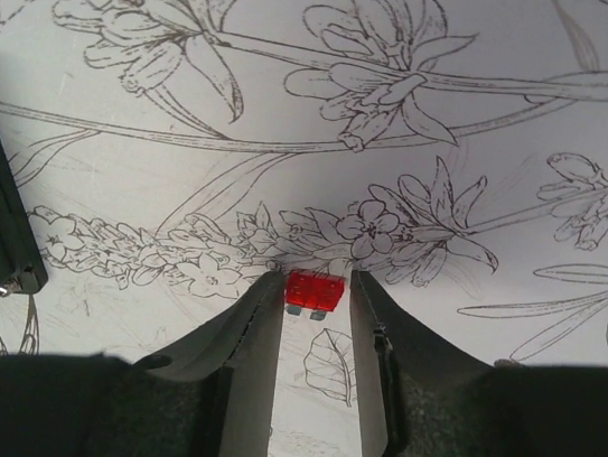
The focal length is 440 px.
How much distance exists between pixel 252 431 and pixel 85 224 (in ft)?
0.302

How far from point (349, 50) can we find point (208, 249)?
2.98 inches

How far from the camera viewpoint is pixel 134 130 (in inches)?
4.81

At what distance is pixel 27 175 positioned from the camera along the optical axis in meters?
0.132

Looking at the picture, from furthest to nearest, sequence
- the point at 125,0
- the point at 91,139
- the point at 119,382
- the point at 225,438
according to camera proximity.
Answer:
the point at 91,139 > the point at 125,0 > the point at 225,438 > the point at 119,382

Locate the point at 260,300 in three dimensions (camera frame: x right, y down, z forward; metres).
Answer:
(-0.011, 0.018, 0.112)

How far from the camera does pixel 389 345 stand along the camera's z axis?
0.084 m

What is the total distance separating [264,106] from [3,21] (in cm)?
6.5

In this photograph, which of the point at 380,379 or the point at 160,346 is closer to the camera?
the point at 380,379

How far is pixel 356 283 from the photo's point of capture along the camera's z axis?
0.132 m

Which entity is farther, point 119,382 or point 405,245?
point 405,245

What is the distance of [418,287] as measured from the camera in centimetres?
15.1

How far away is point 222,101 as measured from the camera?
0.117 meters

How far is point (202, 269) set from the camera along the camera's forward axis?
5.90 inches

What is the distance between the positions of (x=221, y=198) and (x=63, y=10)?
0.060 m

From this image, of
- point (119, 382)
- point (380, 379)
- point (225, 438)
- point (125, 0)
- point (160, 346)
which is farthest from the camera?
point (160, 346)

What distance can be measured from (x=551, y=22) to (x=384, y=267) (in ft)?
0.273

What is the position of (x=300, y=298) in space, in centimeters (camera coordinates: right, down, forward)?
(-0.1, 2.4, 14.9)

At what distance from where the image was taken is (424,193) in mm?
130

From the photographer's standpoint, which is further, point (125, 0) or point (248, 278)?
point (248, 278)

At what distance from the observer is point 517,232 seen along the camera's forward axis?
0.137 metres

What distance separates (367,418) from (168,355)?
0.050m

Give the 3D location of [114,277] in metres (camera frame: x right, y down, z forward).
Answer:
(-0.065, 0.017, 0.154)
